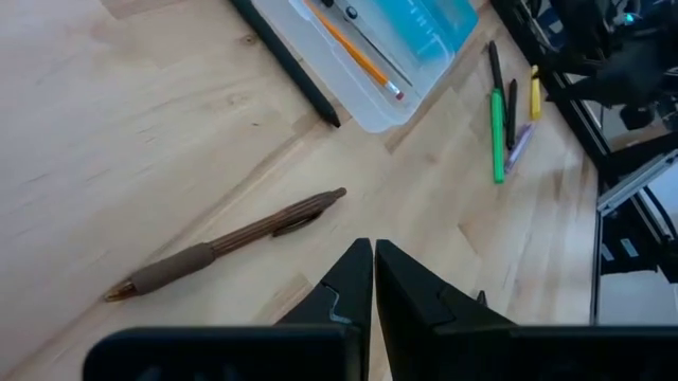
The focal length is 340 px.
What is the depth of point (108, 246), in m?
0.143
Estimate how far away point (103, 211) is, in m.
0.146
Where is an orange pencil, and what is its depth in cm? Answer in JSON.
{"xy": [361, 58], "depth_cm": 29.6}
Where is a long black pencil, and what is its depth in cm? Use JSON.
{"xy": [323, 107], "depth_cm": 24.5}
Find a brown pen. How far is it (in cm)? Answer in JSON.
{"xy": [196, 257], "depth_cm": 15.8}
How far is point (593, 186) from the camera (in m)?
0.623
